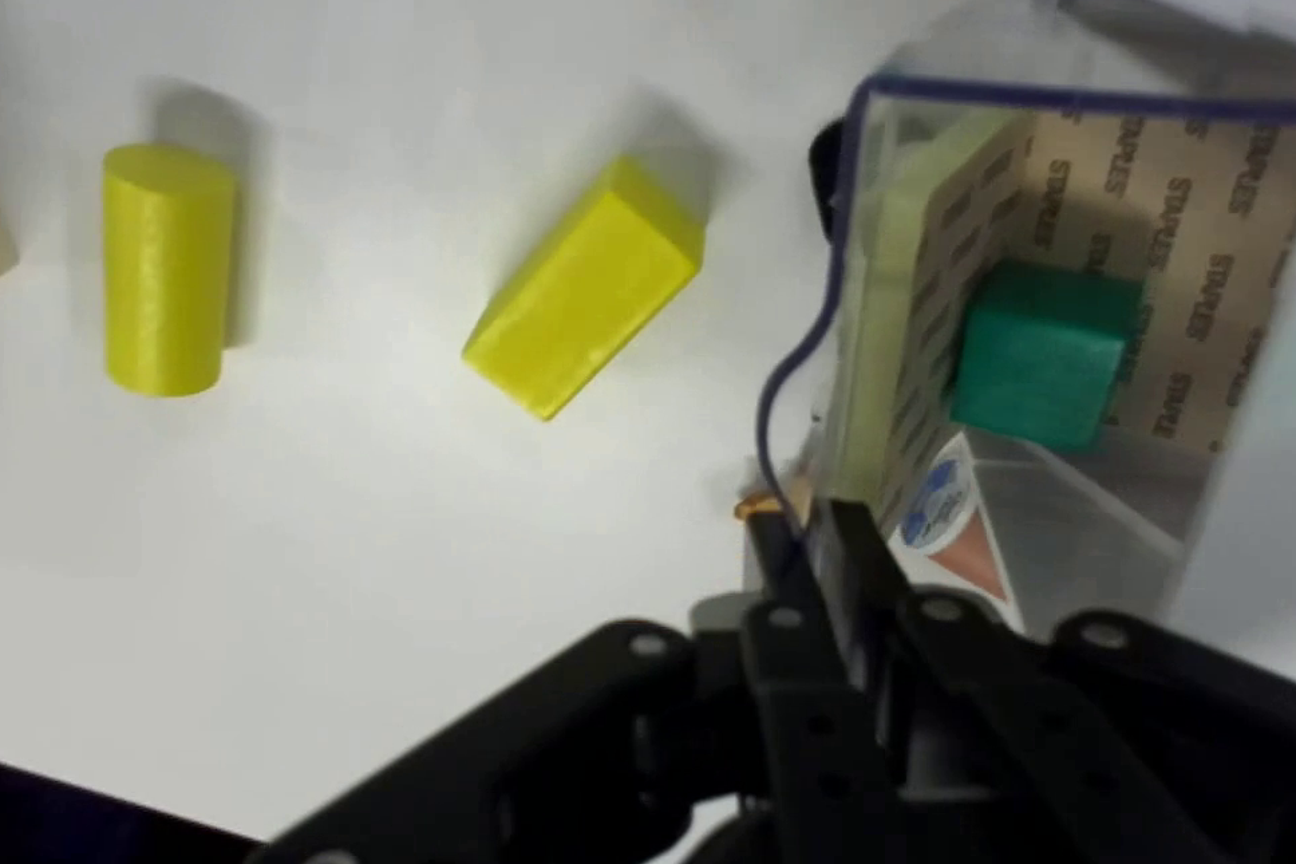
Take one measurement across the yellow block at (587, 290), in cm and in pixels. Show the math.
True span ≈ 6.5 cm
Endpoints: (499, 388), (673, 198)
Span in the image = √((673 − 499)² + (388 − 198)²) = 258 px
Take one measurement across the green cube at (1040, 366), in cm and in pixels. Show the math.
True span ≈ 3.8 cm
Endpoints: (1023, 439), (1063, 269)
Span in the image = √((1063 − 1023)² + (439 − 269)²) = 175 px
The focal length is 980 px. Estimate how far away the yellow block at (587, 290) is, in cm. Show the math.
Distance from the camera = focal length × true span ÷ span in the image = 980 × 6.5 ÷ 258 = 24.7 cm
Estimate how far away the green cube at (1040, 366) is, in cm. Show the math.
Distance from the camera = focal length × true span ÷ span in the image = 980 × 3.8 ÷ 175 = 21.3 cm
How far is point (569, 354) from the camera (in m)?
0.249
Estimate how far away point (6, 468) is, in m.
0.331
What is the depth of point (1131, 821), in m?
0.082
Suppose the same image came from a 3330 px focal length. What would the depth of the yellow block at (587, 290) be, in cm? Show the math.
Distance from the camera = focal length × true span ÷ span in the image = 3330 × 6.5 ÷ 258 = 83.9 cm
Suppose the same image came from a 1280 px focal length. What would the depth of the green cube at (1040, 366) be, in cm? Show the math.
Distance from the camera = focal length × true span ÷ span in the image = 1280 × 3.8 ÷ 175 = 27.8 cm
